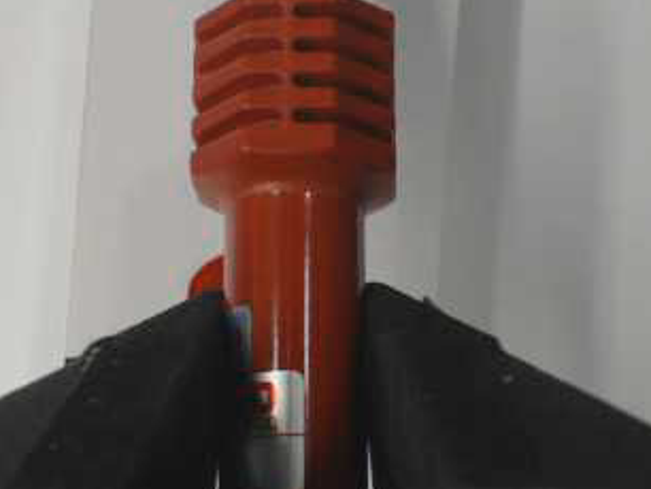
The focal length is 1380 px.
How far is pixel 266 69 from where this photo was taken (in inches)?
5.89

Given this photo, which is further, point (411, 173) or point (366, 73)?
point (411, 173)

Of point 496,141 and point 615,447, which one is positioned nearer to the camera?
point 615,447

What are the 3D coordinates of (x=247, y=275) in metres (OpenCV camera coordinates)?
(-0.008, 0.003, 0.149)

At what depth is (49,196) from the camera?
228mm

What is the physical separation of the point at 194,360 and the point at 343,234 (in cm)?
3.2

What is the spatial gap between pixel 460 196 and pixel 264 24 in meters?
0.09

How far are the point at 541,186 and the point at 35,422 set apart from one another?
153 mm

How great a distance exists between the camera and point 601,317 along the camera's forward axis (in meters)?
0.24

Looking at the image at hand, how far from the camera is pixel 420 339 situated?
0.13m

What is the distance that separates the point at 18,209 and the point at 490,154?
8.1 centimetres

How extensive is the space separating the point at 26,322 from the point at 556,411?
0.14 m

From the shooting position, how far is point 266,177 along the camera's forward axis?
149 mm

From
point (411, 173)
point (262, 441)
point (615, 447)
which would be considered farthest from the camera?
point (411, 173)

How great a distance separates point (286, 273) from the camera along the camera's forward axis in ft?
0.48

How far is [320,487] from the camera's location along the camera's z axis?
0.464 ft

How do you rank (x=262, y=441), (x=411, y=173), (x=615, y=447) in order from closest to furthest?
(x=615, y=447) → (x=262, y=441) → (x=411, y=173)

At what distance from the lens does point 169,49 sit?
0.708ft

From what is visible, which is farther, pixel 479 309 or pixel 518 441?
pixel 479 309

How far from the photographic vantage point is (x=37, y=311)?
0.23 meters

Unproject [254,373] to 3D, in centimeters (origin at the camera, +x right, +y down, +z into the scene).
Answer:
(-0.8, 1.4, 14.5)

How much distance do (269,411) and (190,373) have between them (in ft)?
0.08

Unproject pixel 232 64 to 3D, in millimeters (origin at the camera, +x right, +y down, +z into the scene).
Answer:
(-10, -20, 152)
